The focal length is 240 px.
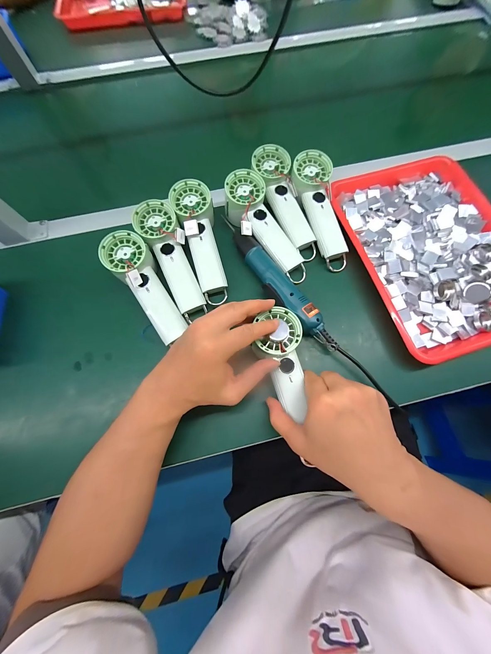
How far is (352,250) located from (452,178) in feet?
0.828

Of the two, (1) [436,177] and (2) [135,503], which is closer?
(2) [135,503]

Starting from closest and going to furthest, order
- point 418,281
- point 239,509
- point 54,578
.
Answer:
point 54,578
point 418,281
point 239,509

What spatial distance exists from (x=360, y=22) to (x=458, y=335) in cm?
106.1

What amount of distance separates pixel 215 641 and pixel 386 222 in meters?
0.562

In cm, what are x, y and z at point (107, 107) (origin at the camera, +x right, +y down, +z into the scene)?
(-50.6, -80.7, 87.4)

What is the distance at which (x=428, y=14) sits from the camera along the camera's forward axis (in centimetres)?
68.6

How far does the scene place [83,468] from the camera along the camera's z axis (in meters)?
0.263

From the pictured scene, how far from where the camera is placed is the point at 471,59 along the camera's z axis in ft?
3.494

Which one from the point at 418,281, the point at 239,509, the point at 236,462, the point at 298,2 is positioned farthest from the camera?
the point at 298,2

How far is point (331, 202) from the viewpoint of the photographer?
15.49 inches

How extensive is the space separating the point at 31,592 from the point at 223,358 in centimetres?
29.3

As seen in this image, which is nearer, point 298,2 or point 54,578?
point 54,578

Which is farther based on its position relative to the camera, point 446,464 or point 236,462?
point 446,464

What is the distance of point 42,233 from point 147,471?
0.432m

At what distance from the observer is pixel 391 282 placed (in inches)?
14.29

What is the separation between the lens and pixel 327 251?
37.9 centimetres

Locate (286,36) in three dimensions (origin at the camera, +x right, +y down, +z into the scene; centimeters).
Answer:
(12.8, -92.1, 75.3)

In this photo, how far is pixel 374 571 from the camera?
238mm

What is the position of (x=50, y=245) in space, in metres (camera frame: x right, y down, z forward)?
(-0.469, -0.197, 0.572)

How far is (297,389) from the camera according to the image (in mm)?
293

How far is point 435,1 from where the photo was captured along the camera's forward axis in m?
0.641

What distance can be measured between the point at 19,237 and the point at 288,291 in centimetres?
45.2
